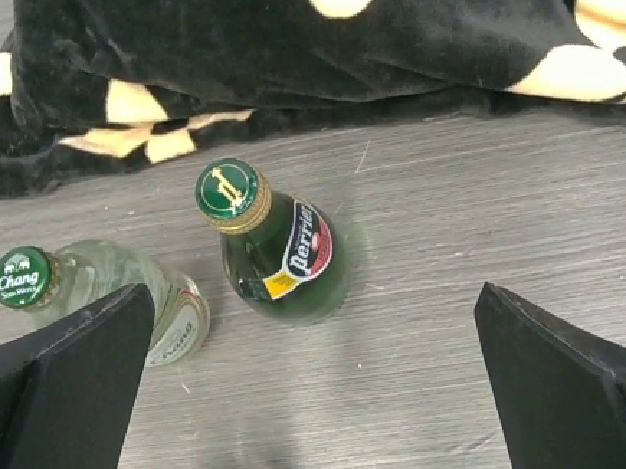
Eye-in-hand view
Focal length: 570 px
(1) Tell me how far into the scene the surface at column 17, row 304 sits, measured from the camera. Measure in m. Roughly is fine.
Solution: Around 0.24 meters.
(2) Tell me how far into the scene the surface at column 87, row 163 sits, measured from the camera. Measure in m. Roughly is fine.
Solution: Around 0.42 meters.
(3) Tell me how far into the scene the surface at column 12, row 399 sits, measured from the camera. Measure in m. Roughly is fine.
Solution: Around 0.08 meters.
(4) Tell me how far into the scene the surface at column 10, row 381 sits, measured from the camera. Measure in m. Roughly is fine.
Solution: Around 0.09 meters.
